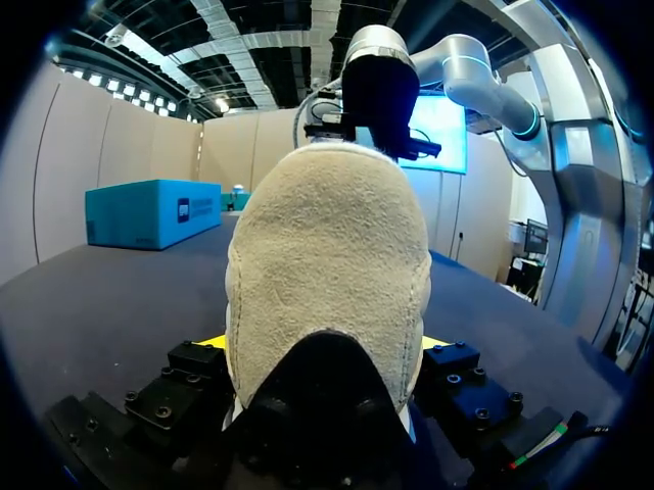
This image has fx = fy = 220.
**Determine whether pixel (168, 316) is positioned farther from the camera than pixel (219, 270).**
No

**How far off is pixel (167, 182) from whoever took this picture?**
0.328 m

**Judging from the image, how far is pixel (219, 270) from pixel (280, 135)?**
2.292 m

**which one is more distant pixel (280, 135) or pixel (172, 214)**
Pixel (280, 135)

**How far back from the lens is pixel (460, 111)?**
1.164 m

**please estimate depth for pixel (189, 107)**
3.835 m

